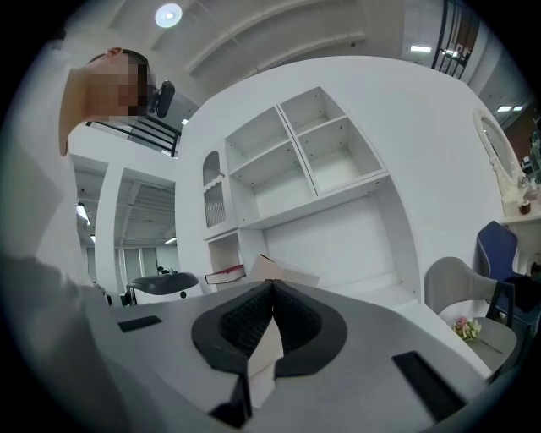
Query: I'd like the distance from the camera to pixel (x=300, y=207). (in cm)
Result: 52.2 cm
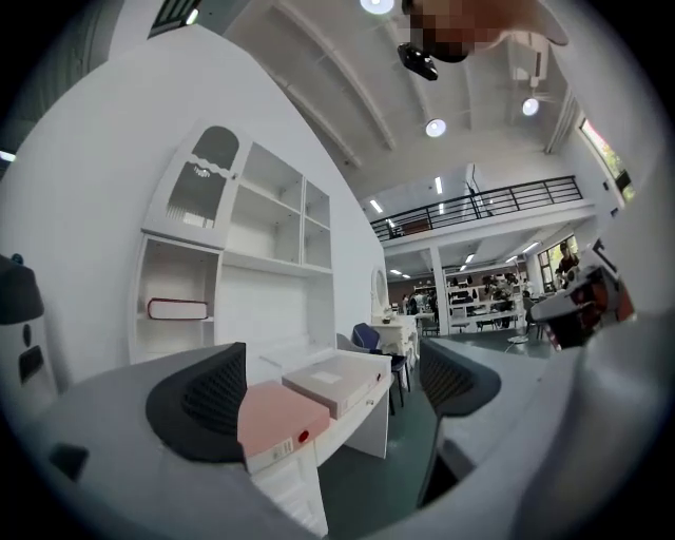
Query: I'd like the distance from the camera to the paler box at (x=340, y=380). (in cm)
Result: 44.5 cm
